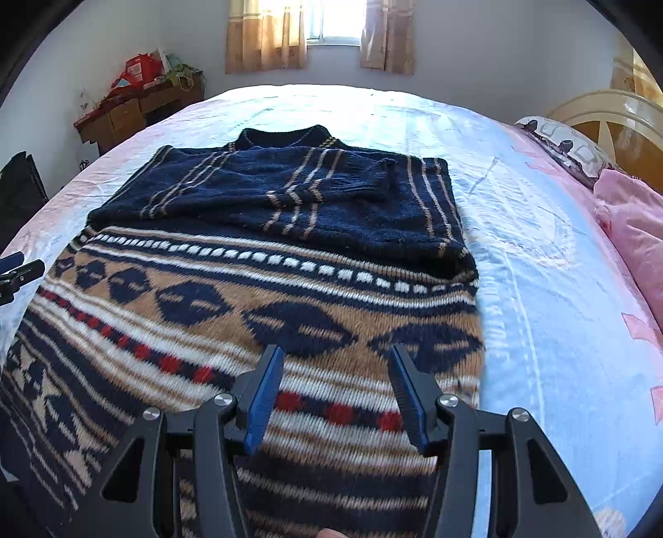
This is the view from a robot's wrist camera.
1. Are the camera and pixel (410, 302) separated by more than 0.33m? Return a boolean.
False
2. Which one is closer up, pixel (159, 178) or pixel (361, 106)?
Pixel (159, 178).
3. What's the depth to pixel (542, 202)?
~0.299m.
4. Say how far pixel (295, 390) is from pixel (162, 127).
~0.849m.
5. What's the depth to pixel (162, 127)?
~0.533m.
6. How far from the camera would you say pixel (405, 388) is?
~0.085m.
